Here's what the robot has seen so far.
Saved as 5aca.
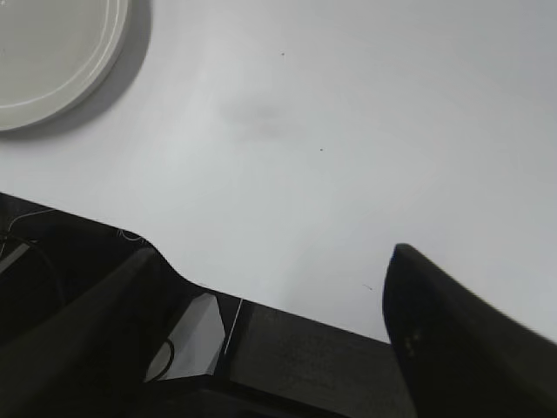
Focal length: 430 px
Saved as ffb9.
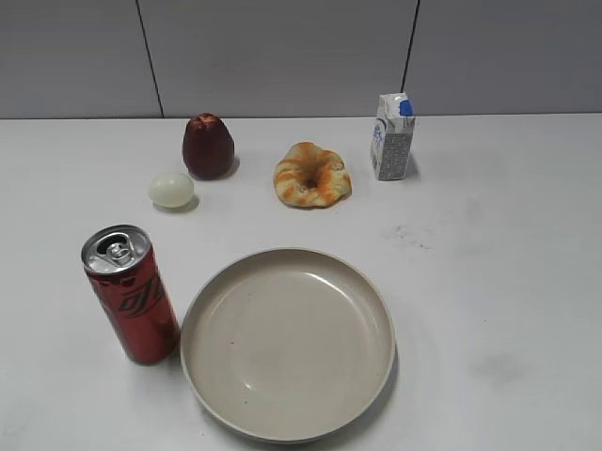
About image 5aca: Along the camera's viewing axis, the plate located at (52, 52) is 12.4 inches out.
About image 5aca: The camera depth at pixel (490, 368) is 2.8 inches.
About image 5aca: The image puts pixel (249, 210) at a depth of 12.7 inches.
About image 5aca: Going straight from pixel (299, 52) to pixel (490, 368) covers 11.3 inches.
